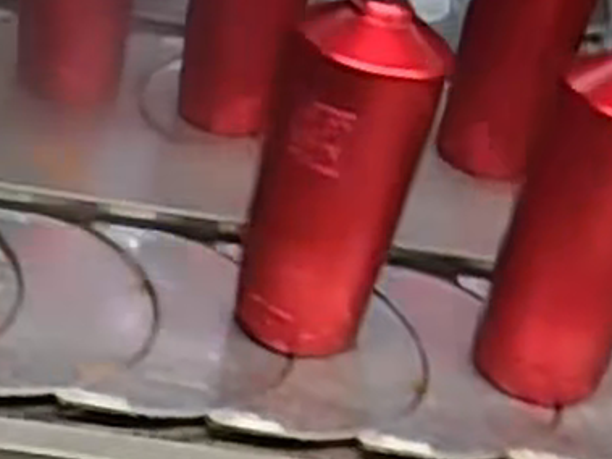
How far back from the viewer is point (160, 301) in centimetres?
72.5

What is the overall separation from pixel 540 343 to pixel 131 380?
0.228 m

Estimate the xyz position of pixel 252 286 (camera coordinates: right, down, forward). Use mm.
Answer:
(-30, 32, 692)

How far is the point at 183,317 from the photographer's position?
28.25 inches

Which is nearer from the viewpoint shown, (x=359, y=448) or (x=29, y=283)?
(x=359, y=448)

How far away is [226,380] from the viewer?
669mm

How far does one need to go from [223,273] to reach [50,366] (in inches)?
5.95

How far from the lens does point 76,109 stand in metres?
0.900

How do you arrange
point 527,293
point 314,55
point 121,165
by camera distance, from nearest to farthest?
point 314,55
point 527,293
point 121,165

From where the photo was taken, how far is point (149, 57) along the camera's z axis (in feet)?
3.271

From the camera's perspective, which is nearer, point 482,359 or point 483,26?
point 482,359

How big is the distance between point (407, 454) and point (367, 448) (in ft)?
0.070

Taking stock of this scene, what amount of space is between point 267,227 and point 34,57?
0.313 meters

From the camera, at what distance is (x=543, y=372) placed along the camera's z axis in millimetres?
705

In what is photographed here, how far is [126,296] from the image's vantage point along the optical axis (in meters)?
0.719

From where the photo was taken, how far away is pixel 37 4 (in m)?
0.883

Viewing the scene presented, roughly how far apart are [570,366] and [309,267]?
0.160 m

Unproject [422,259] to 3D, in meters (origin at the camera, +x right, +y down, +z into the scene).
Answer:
(0.075, 0.020, 0.812)

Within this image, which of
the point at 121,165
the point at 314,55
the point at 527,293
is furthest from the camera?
the point at 121,165

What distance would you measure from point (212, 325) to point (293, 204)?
10.1cm

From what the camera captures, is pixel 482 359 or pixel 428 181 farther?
pixel 428 181

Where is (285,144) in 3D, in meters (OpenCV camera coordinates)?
(-0.011, -0.044, 0.655)

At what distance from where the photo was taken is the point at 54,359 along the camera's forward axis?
65.1 cm
